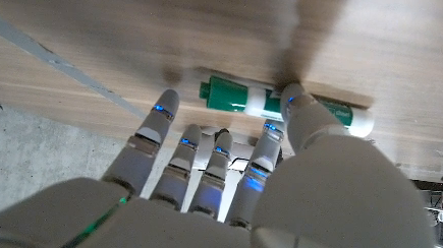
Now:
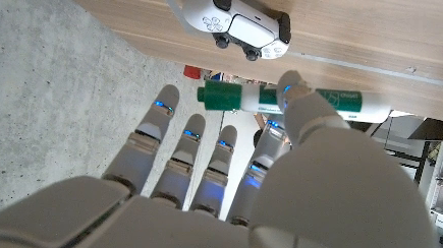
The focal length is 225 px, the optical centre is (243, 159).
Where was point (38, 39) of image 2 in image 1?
[26, 171]
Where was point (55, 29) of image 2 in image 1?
[44, 155]
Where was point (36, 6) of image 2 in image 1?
[26, 141]
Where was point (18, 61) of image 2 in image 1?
[5, 200]
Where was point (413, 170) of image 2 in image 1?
hidden
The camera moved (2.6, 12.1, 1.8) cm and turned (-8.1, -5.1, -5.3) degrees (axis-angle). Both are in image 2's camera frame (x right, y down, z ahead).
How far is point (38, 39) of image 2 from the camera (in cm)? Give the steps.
In image 1: (26, 171)
Lens distortion: small, but non-square pixels can throw off triangulation
Depth ≈ 38.7 cm
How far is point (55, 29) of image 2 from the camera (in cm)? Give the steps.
In image 1: (44, 155)
Lens distortion: small, but non-square pixels can throw off triangulation
Depth ≈ 41.3 cm
